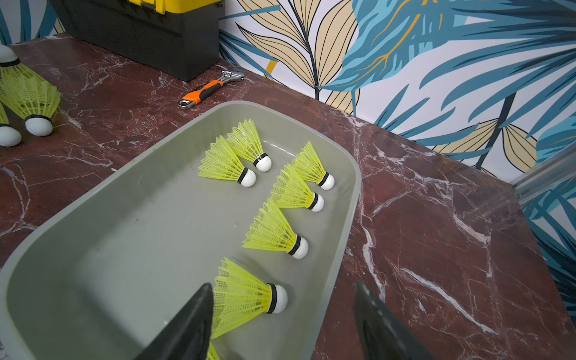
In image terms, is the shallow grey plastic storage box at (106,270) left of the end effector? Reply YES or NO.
YES

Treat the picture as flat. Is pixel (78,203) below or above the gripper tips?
Pixel (78,203) appears above the gripper tips in the picture.

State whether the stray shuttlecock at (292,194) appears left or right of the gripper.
Right for the stray shuttlecock at (292,194).

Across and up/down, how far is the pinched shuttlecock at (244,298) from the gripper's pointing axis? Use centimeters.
Move 3.7 centimeters to the left and 9.3 centimeters down.

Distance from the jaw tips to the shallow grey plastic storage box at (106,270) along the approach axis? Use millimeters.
90 millimeters forward.

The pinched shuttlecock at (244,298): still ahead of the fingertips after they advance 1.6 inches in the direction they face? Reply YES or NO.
YES

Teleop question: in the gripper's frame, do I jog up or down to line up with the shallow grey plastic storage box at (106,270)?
Shift down.

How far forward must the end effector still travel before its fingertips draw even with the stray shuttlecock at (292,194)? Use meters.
Roughly 0.176 meters.

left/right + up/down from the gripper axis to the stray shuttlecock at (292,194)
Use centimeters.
To line the gripper up with the stray shuttlecock at (292,194) in its own frame, it should move 1.1 centimeters to the right and 5.4 centimeters down.

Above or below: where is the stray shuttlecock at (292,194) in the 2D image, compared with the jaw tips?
In the 2D image, the stray shuttlecock at (292,194) is above the jaw tips.

